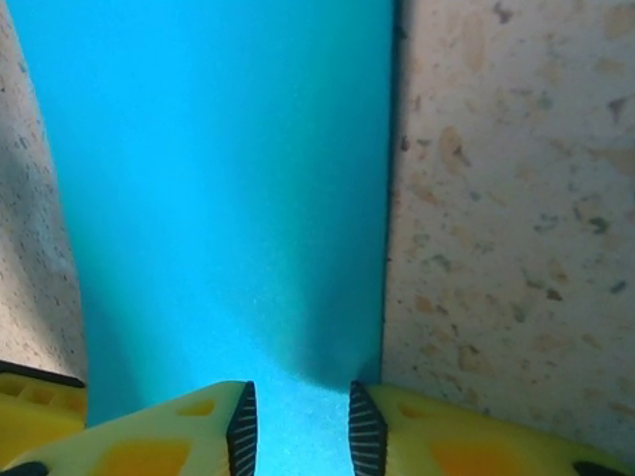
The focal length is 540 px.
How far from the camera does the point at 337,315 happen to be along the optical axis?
0.292ft

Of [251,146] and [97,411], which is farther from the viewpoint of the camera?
[97,411]

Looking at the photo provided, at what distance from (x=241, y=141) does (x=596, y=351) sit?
0.195 ft

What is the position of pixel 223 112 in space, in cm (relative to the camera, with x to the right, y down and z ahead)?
(-1.6, -2.1, 8.9)

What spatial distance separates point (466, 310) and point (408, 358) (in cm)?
1.5

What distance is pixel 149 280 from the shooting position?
0.129 m

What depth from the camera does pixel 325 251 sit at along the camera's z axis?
86mm

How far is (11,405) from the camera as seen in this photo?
0.528 ft

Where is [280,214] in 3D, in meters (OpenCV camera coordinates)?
(-0.006, -0.004, 0.089)

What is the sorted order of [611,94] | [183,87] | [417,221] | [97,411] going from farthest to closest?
[97,411] > [183,87] > [417,221] > [611,94]

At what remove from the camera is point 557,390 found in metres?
0.068

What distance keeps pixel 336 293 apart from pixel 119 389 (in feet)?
0.344

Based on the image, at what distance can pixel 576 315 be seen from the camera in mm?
63

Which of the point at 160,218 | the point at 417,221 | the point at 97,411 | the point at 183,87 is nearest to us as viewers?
the point at 417,221

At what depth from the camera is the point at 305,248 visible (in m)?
0.088

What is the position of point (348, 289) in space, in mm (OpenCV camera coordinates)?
(5, 8, 85)

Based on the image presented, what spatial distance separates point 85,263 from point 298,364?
0.083m

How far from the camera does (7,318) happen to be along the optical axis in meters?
0.247

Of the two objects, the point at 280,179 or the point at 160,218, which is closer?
the point at 280,179

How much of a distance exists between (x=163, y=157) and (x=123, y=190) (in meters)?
0.022

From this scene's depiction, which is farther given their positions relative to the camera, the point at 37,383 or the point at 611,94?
the point at 37,383

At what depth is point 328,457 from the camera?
0.344 ft

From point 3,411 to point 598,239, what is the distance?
0.169m
